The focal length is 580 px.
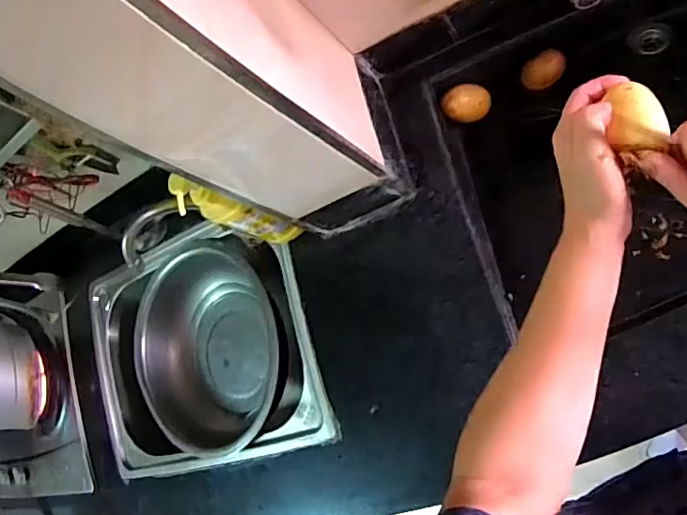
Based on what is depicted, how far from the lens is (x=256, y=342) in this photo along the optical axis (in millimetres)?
986

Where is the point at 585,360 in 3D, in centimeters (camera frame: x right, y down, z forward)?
(17.9, 8.4, 41.0)

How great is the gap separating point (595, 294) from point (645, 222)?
0.998 feet

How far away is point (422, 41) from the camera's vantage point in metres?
0.740

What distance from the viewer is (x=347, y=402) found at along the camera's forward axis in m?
0.766

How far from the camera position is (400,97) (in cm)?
79.3

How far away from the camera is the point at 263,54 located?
0.512 m

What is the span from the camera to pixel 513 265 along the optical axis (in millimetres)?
748

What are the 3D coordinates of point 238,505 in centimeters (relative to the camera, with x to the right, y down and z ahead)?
(-18.9, 38.0, 83.6)

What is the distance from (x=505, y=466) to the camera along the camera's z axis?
0.394m

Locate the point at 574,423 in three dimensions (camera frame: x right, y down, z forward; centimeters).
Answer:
(16.6, 13.2, 40.5)

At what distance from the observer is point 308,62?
593 mm

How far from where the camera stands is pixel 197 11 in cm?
42.3
